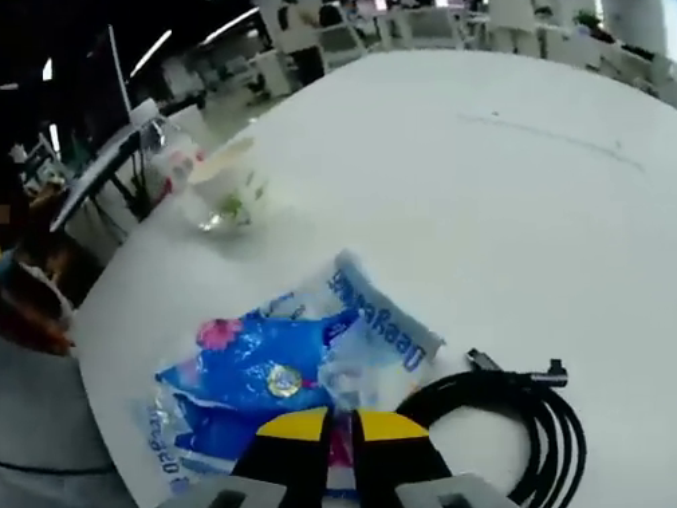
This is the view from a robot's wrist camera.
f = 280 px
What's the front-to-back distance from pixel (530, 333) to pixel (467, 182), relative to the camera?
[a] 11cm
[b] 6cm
a

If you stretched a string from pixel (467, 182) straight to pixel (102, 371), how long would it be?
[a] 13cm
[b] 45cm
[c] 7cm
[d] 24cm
b

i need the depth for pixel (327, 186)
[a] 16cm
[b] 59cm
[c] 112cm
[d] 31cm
d

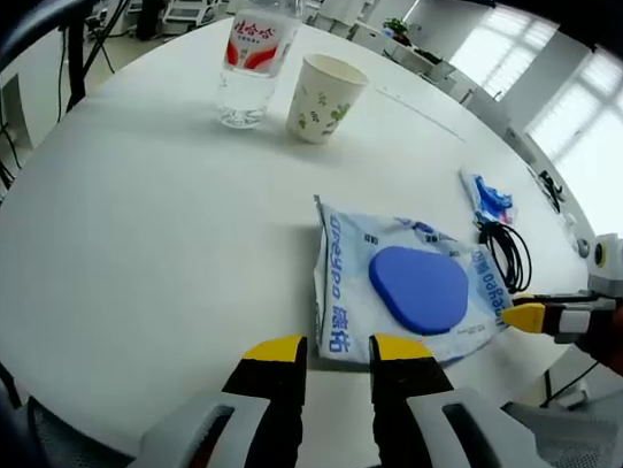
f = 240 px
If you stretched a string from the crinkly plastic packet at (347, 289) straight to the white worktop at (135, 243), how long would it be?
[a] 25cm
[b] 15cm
b

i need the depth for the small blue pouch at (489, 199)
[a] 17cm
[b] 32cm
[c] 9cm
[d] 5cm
b

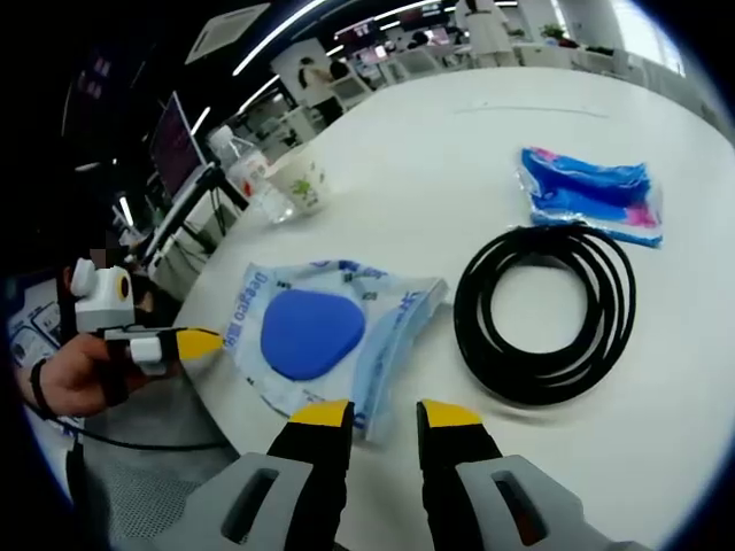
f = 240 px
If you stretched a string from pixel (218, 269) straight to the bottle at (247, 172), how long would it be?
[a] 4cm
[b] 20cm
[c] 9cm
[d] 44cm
b

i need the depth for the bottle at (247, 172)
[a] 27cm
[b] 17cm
a

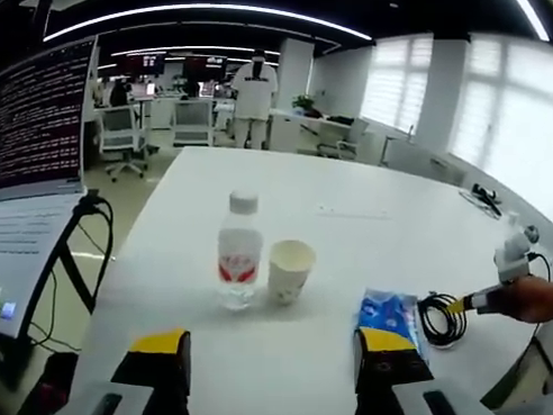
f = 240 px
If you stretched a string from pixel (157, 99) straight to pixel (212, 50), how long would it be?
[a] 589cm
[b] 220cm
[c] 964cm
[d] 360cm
d

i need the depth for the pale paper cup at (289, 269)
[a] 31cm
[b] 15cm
a

